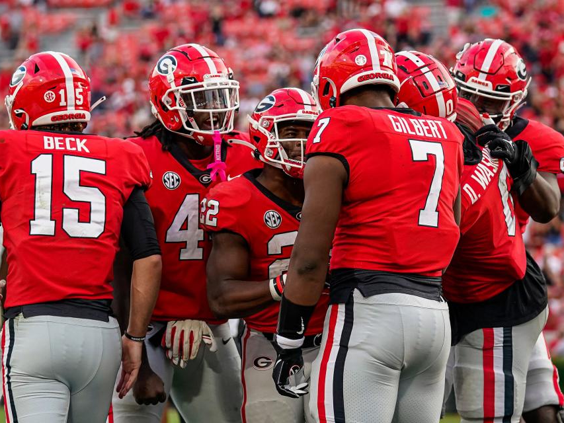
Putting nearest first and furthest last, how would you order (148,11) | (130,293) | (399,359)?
(399,359), (130,293), (148,11)

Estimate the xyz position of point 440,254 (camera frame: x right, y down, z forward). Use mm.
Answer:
(578, 158, 6675)

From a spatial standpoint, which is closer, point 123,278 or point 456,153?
point 456,153

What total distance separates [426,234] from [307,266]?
482 millimetres

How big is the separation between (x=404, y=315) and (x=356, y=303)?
18 centimetres

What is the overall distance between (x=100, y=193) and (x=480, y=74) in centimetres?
267

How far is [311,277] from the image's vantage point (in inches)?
253

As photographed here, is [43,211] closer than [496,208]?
Yes

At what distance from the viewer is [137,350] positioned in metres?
7.36

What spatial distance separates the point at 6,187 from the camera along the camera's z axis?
22.6 ft

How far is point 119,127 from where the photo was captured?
104 feet

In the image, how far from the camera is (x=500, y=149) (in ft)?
26.0

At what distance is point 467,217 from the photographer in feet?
26.0

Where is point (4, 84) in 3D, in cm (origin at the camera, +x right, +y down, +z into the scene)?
(-557, -254, 3660)

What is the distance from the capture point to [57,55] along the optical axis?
7.61 m

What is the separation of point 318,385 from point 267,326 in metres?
1.47

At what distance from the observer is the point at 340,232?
675cm

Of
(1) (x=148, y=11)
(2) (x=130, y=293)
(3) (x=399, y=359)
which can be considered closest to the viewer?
(3) (x=399, y=359)

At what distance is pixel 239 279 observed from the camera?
760 cm

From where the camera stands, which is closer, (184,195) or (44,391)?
(44,391)

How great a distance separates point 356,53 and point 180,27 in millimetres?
29922

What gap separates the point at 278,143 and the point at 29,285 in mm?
1497

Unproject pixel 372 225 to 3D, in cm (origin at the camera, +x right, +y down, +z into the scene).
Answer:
(32, 5, 651)
